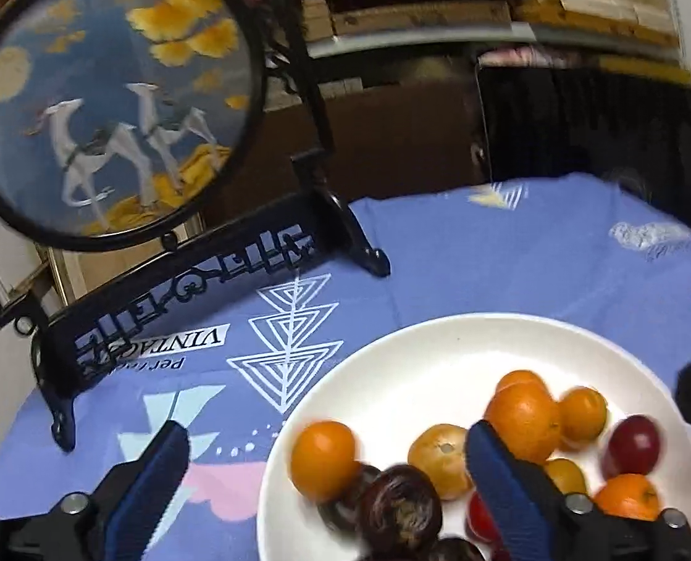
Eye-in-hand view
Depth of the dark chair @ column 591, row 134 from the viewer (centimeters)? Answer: Approximately 91 cm.
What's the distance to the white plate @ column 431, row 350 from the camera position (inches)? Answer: Approximately 10 in.
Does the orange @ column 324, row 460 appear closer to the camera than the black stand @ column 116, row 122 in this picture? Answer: Yes.
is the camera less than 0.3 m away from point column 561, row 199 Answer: No.
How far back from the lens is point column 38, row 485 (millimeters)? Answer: Approximately 223 mm.
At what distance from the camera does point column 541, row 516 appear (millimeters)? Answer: Approximately 63 mm.
